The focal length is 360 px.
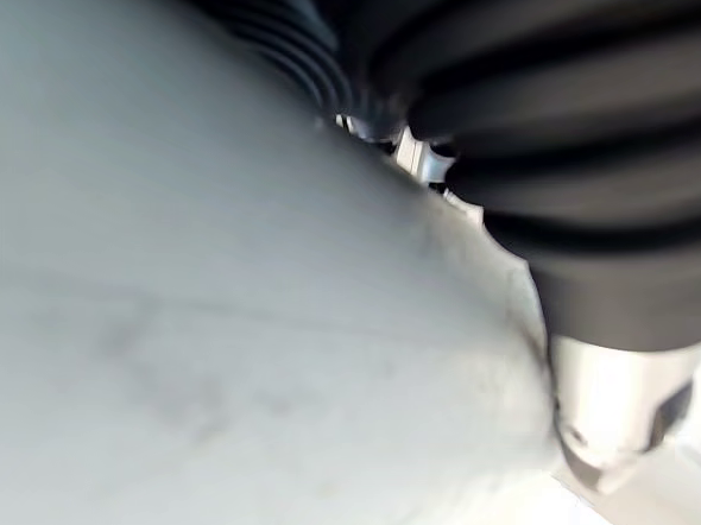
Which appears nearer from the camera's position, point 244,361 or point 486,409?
point 244,361

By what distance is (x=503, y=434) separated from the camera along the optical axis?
0.264ft

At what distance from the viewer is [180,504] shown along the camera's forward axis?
0.153 ft

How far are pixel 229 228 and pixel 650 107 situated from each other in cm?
5.6

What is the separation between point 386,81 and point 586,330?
0.06m

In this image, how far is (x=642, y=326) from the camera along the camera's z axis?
0.06 metres

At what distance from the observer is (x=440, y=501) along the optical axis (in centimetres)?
7.3

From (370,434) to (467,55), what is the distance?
60mm

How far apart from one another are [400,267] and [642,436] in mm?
75

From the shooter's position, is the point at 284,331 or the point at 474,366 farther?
the point at 474,366

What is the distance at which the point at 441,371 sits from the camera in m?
0.07

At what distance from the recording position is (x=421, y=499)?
0.07 metres

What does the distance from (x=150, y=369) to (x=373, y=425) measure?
3.5 centimetres

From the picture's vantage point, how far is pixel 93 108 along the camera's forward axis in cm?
4.4

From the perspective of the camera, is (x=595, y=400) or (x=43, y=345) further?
(x=595, y=400)

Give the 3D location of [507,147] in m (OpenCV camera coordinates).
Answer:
(0.024, -0.017, 0.054)

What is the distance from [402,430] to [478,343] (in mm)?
24

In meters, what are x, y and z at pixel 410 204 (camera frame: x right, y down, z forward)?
(0.011, -0.011, 0.068)

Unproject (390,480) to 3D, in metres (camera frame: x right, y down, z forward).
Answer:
(0.007, 0.039, 0.064)

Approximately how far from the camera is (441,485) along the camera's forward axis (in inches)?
2.84

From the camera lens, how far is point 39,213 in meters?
0.04
